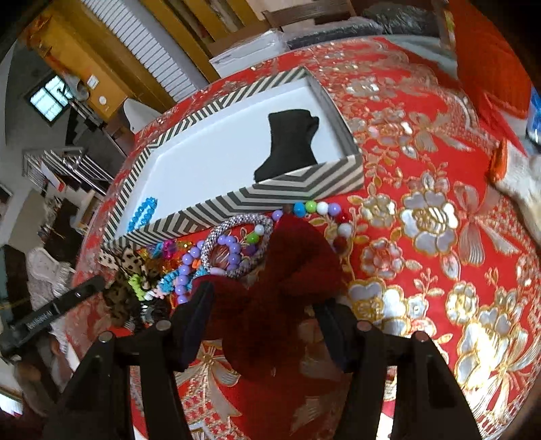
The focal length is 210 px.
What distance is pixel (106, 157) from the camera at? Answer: 93.1 in
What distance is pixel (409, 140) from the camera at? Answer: 5.5 in
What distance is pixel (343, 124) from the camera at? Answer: 5.5 in
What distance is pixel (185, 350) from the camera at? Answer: 2.6 in
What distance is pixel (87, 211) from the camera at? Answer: 76.9 in
